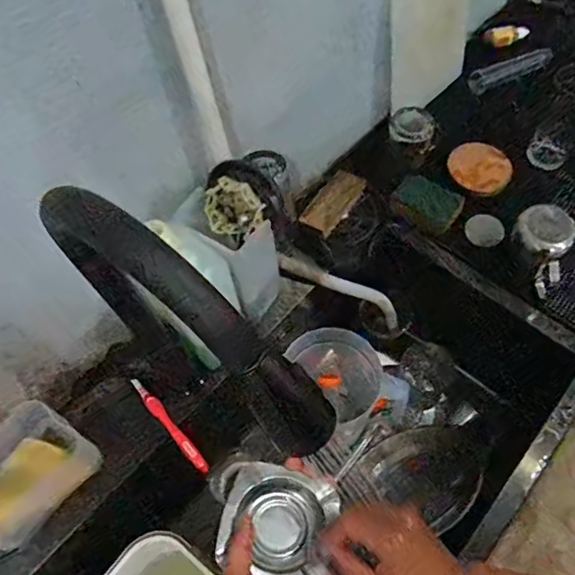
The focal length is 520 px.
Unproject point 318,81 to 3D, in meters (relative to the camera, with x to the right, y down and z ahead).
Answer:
(0.053, -0.310, 0.825)

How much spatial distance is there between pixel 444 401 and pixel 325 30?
0.580m

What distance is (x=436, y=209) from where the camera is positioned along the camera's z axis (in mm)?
778

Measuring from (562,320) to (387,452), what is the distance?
0.334m

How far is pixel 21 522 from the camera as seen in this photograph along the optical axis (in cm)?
58.9

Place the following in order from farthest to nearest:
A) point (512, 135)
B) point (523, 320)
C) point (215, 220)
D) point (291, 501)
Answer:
point (512, 135)
point (523, 320)
point (215, 220)
point (291, 501)

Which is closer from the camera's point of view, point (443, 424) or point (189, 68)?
point (189, 68)

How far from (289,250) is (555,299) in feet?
1.215

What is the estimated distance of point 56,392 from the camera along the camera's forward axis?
0.652m

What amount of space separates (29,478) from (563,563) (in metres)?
0.601

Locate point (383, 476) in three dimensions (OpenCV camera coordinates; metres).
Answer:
(0.152, 0.298, 0.792)

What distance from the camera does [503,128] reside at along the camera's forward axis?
947 millimetres

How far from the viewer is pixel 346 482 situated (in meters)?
0.786

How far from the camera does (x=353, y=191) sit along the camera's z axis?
2.531 ft

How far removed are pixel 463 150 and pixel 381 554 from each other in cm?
63.6

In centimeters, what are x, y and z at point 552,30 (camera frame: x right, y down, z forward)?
(54.2, -51.9, 105.5)

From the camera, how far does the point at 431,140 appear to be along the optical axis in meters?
0.794

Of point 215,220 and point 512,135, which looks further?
point 512,135

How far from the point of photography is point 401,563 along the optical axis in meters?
0.425

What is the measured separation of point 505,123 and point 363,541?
80.7cm

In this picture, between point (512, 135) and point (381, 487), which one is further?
point (512, 135)

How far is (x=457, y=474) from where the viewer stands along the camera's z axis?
77.4 cm

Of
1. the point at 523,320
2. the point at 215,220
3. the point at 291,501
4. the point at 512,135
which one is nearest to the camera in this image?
the point at 291,501
